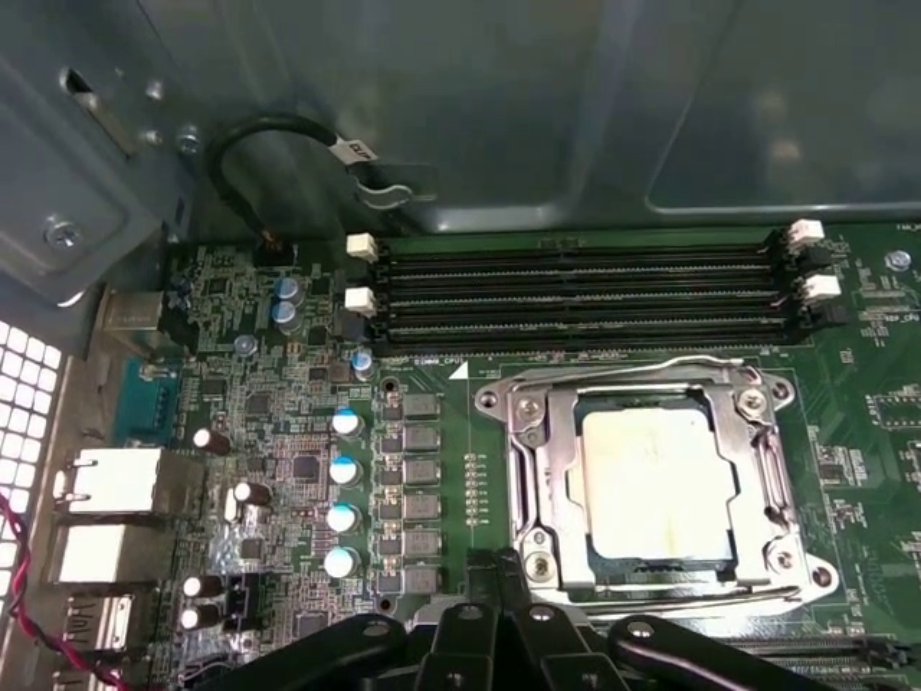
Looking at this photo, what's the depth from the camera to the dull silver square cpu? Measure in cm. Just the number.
16.7

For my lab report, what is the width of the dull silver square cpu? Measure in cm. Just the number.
4.5

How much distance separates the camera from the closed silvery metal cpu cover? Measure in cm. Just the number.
16.9

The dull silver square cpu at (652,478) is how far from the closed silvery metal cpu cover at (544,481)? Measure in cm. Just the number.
3.2

